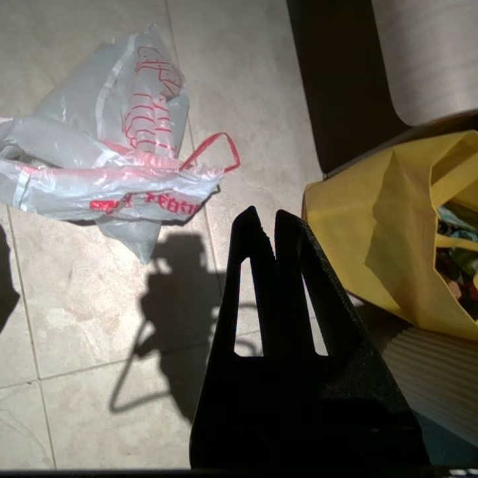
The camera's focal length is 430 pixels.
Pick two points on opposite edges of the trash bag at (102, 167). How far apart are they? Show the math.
True size ≈ 26.1 cm
Endpoints: (50, 92), (155, 242)
Size in the image = √((155 − 50)² + (242 − 92)²) = 183 px
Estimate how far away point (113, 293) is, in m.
0.69
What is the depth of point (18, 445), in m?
0.66
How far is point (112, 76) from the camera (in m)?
0.61
